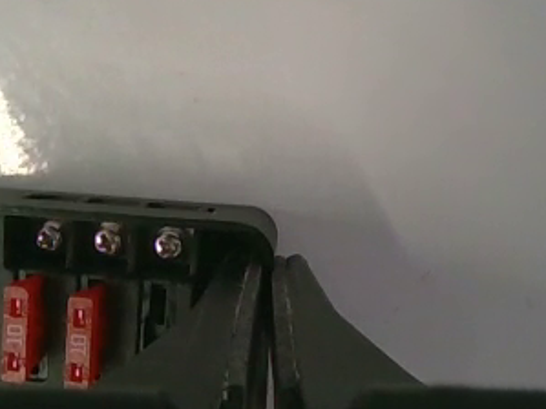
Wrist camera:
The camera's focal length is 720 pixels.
pixel 99,185 depth value: 171 millimetres
distant one of pixel 39,318, pixel 28,8: Pixel 28,8
pixel 327,35 distance from lens: 159 millimetres
pixel 187,201 z distance from camera: 164 millimetres
